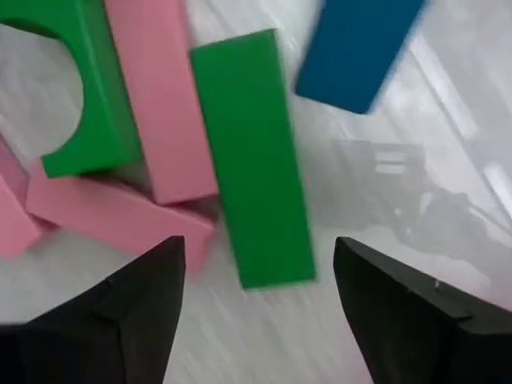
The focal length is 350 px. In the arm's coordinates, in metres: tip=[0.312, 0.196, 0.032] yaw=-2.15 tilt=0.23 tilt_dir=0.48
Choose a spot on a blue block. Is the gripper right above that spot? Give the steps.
Blue block: pixel (364, 26)
Going straight down, the gripper lands at: (272, 230)
Gap right in the image ≈ 0.028 m
Gap up in the image ≈ 0.072 m
Image right, in the arm's axes = (cos(yaw), sin(yaw)) = (cos(-2.15), sin(-2.15)) = (-0.547, -0.837)
Image up, in the arm's axes = (-sin(yaw), cos(yaw)) = (0.837, -0.547)
Move = gap right × image right + gap up × image up = 0.028 × (-0.547, -0.837) + 0.072 × (0.837, -0.547) = (0.045, -0.063) m
Goal = tip + move = (0.312, 0.196) + (0.045, -0.063) = (0.357, 0.133) m
Length of the move = √(0.045² + (-0.063)²) = 0.077 m
Lined up (within 0.02 m)? 0.077 ≥ 0.02, so no
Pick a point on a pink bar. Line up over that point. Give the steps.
Pink bar: pixel (145, 20)
Going straight down, the gripper lands at: (272, 230)
Gap right in the image ≈ -0.043 m
Gap up in the image ≈ 0.072 m
Image right, in the arm's axes = (cos(yaw), sin(yaw)) = (cos(-2.15), sin(-2.15)) = (-0.547, -0.837)
Image up, in the arm's axes = (-sin(yaw), cos(yaw)) = (0.837, -0.547)
Move = gap right × image right + gap up × image up = -0.043 × (-0.547, -0.837) + 0.072 × (0.837, -0.547) = (0.084, -0.003) m
Goal = tip + move = (0.312, 0.196) + (0.084, -0.003) = (0.396, 0.193) m
Length of the move = √(0.084² + (-0.003)²) = 0.084 m
Lined up before moving (within 0.02 m)? 0.084 ≥ 0.02, so no
